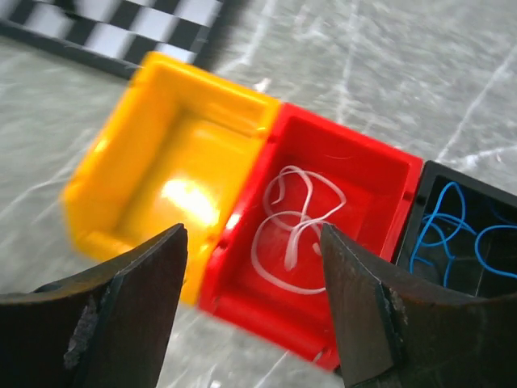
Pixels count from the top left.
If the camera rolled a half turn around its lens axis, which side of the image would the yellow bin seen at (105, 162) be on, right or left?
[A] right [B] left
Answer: A
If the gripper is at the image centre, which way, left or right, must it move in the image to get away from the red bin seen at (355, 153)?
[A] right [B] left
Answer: B
